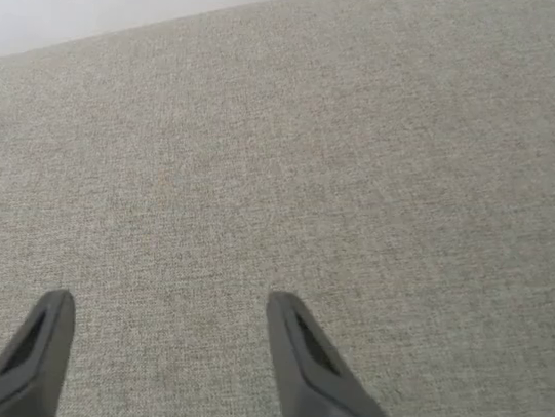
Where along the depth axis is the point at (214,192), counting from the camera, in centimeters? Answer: 23.1 cm
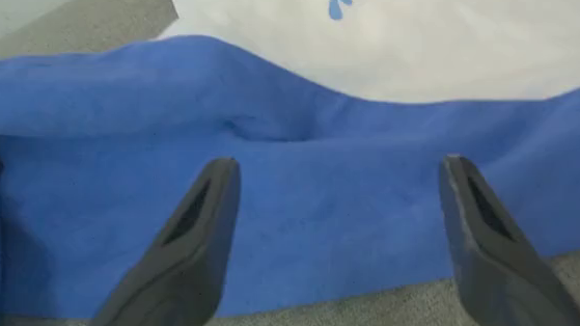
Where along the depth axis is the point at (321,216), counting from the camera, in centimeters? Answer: 16.8 cm
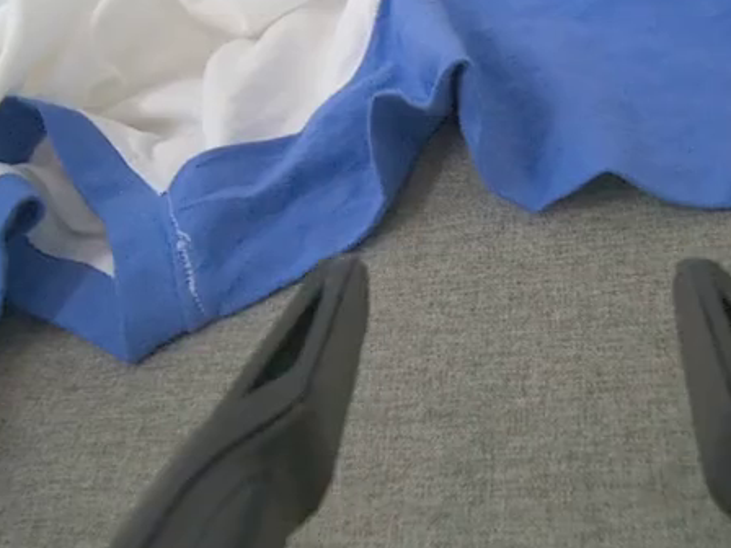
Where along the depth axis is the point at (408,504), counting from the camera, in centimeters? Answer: 18.2 cm
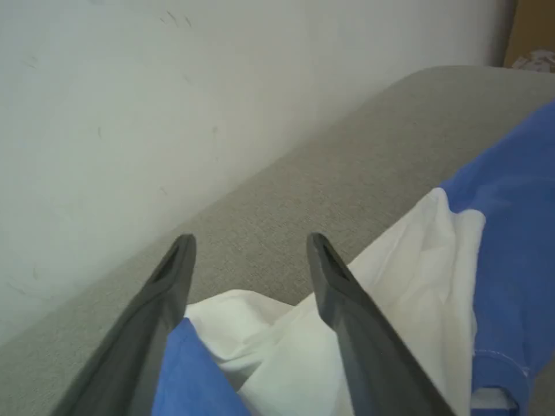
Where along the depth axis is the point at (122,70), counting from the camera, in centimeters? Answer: 34.9 cm
